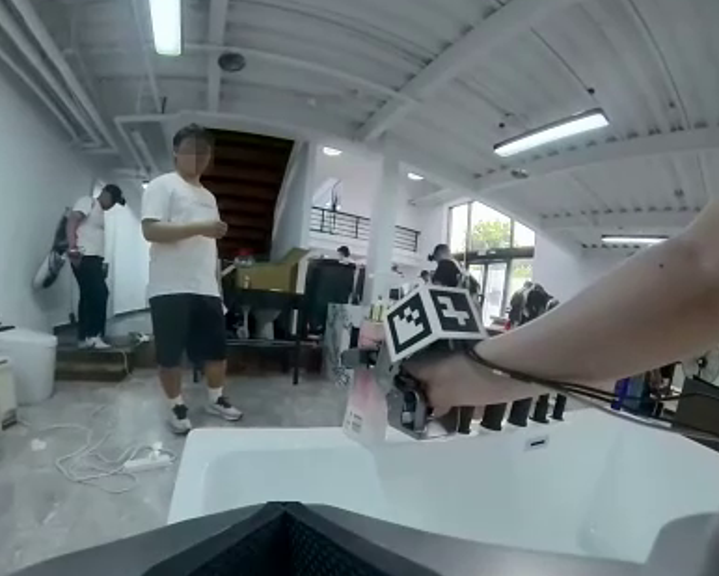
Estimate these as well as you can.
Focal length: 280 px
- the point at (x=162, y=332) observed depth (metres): 1.24
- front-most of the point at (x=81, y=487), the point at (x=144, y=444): point at (x=81, y=487)
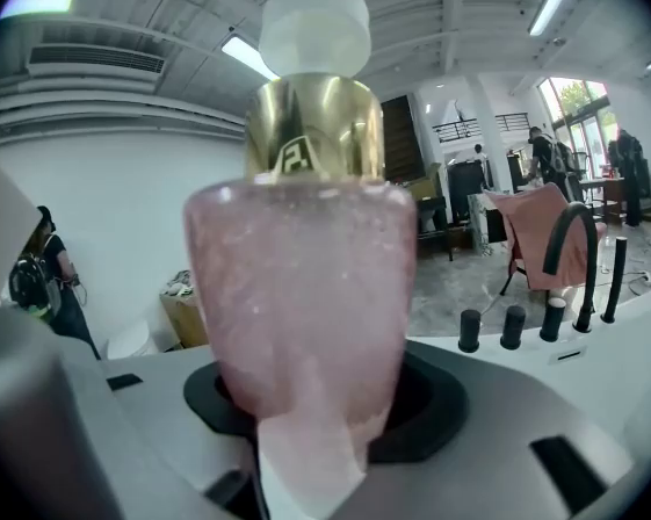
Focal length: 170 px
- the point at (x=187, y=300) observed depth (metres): 1.05
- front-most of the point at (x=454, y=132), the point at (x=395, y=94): point at (x=395, y=94)
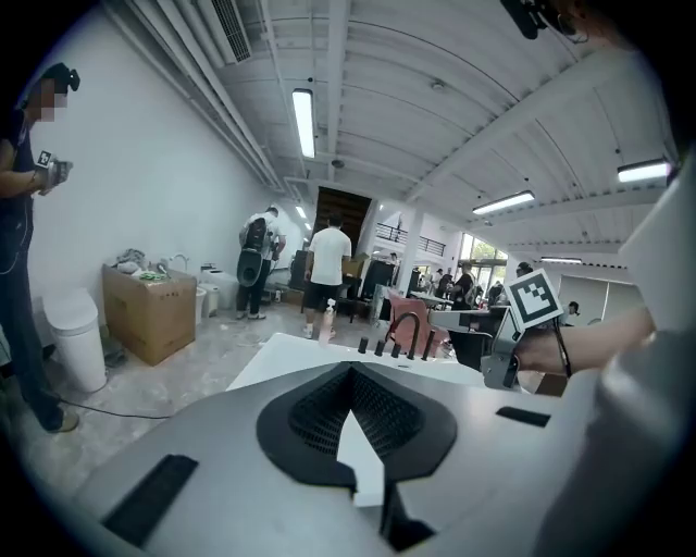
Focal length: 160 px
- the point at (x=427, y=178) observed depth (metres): 2.43
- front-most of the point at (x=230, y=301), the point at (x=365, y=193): point at (x=230, y=301)
